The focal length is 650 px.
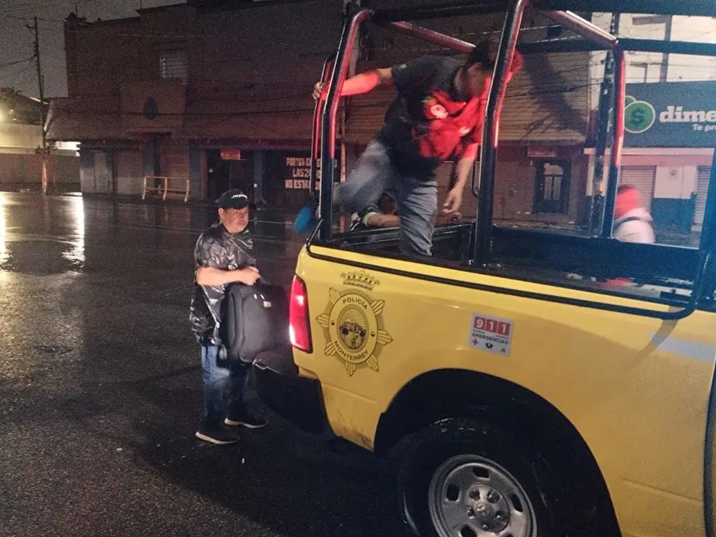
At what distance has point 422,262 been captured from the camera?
9.58 ft

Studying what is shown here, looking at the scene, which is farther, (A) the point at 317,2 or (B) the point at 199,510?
(A) the point at 317,2

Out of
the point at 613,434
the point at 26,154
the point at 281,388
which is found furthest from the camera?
the point at 26,154

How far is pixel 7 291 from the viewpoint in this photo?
8.95 meters

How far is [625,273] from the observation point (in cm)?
414

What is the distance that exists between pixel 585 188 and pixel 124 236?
16438 mm

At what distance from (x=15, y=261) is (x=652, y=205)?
793 inches

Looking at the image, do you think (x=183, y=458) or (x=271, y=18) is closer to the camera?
(x=183, y=458)

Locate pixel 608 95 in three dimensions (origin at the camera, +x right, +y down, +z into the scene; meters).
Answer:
(1.82, -1.26, 4.81)

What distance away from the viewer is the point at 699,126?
21081mm

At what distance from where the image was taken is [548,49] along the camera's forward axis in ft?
14.1

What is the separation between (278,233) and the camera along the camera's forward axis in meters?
18.1

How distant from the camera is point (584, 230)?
64.4 feet

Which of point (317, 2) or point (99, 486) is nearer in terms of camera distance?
point (99, 486)

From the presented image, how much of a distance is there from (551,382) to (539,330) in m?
0.21

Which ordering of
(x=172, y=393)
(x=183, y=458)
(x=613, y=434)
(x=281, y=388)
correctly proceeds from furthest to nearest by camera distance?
1. (x=172, y=393)
2. (x=183, y=458)
3. (x=281, y=388)
4. (x=613, y=434)

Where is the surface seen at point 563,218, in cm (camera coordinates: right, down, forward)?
(769, -187, 2462)

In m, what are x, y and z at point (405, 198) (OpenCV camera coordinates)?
(0.30, -0.44, 4.13)

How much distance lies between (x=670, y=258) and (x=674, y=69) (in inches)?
851

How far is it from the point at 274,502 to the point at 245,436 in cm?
95

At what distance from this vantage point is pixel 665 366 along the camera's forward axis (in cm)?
225

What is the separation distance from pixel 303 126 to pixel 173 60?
1050 cm

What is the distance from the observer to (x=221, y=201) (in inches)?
168
